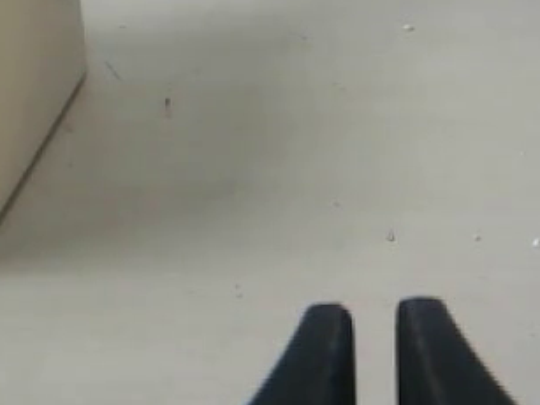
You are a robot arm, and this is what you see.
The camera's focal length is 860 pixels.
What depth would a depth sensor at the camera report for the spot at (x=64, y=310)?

15.6 inches

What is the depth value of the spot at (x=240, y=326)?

15.1 inches

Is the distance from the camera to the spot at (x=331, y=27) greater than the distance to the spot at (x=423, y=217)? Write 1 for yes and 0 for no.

1

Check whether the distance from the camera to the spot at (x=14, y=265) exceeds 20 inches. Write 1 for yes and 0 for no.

0

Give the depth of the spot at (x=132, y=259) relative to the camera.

16.6 inches

